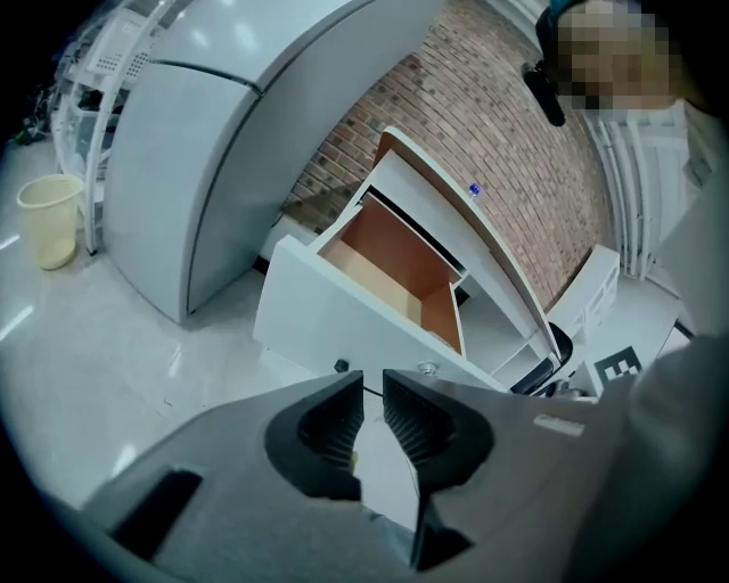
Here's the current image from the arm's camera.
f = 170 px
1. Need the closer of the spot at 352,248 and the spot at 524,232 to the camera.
spot at 352,248
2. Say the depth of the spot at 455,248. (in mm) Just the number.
366
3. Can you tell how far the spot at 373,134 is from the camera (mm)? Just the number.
645
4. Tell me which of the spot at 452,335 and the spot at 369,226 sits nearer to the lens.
spot at 452,335
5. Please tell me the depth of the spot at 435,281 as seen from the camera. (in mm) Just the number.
412
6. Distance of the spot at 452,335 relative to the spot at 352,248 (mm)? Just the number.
287
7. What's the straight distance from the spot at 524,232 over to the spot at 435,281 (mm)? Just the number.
1017
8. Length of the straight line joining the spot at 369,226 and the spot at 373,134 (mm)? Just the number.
640
